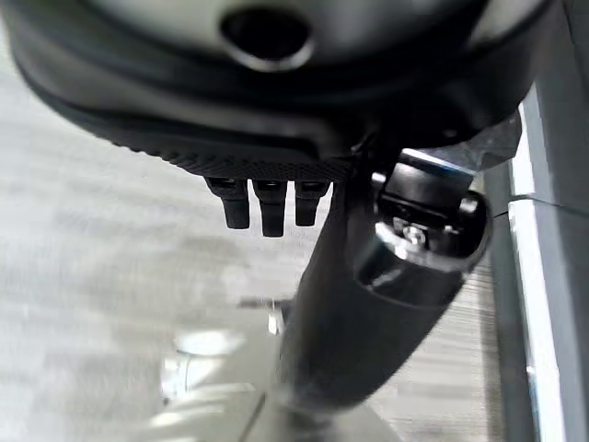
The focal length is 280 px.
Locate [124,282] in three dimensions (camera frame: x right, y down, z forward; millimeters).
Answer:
(-345, 95, 527)

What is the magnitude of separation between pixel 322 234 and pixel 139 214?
590 mm

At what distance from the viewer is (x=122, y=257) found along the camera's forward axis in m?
0.535

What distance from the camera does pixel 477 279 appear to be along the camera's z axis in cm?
69.6

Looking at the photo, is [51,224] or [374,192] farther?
[51,224]

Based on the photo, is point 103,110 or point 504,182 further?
point 504,182

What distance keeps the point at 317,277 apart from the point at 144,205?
0.595m

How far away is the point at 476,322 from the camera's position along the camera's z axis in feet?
2.199

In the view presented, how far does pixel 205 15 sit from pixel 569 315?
779 millimetres

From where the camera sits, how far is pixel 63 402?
18.91 inches

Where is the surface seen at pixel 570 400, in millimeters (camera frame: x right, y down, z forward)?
(488, 313, 510)

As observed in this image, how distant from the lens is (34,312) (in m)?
0.487

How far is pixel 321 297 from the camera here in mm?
76

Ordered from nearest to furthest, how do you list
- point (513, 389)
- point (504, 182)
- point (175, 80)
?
1. point (175, 80)
2. point (513, 389)
3. point (504, 182)

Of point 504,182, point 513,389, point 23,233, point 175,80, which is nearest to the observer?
point 175,80

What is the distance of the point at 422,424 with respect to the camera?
1.934 ft

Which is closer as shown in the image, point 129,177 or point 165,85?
point 165,85

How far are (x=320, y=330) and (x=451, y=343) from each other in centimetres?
69.3

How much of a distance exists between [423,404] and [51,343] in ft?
2.398

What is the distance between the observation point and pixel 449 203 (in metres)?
0.061

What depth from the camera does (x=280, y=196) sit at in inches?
5.68

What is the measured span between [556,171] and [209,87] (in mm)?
880

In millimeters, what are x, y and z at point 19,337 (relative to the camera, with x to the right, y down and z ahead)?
(-504, 185, 480)
